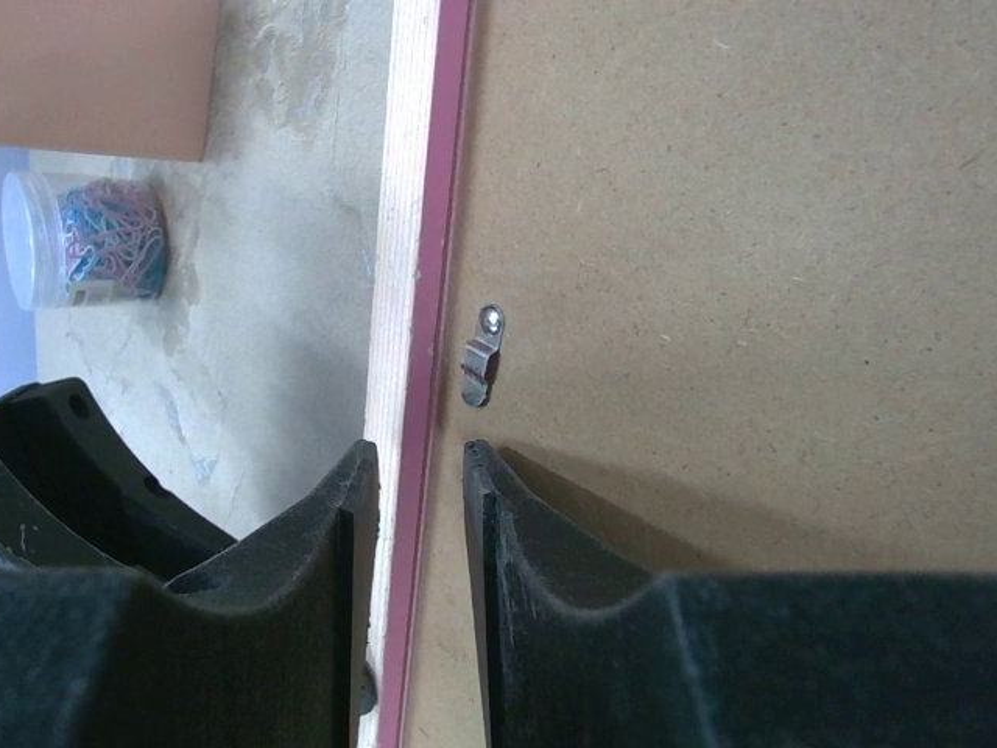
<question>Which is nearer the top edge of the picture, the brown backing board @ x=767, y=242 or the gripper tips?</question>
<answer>The brown backing board @ x=767, y=242 is nearer the top of the picture than the gripper tips.</answer>
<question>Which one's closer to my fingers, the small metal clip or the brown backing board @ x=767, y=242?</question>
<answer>I'd say the small metal clip.</answer>
